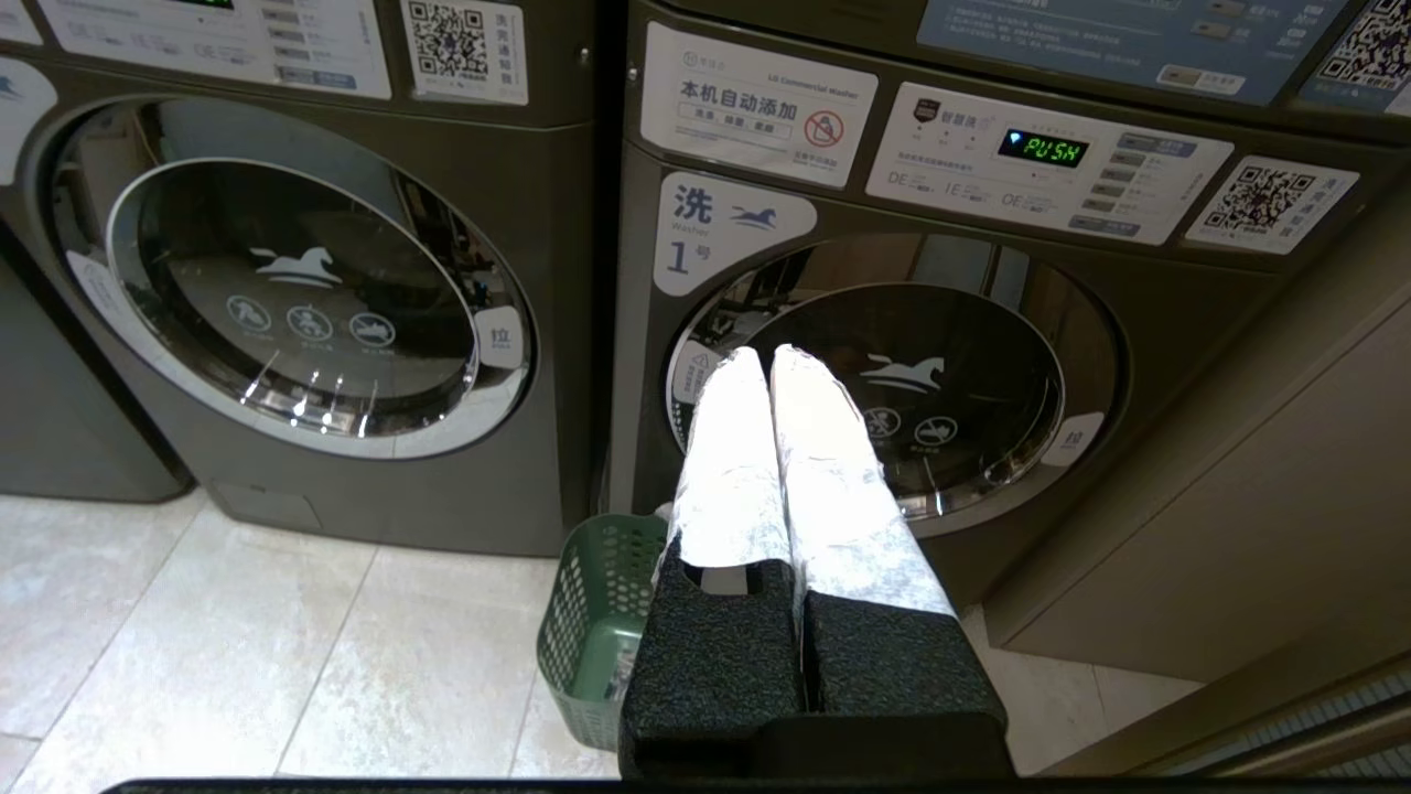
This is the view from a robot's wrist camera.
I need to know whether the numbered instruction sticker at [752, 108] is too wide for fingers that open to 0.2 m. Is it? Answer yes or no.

No

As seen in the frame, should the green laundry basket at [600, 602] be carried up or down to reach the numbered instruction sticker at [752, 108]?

up

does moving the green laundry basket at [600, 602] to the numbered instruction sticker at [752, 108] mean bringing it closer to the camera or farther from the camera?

closer

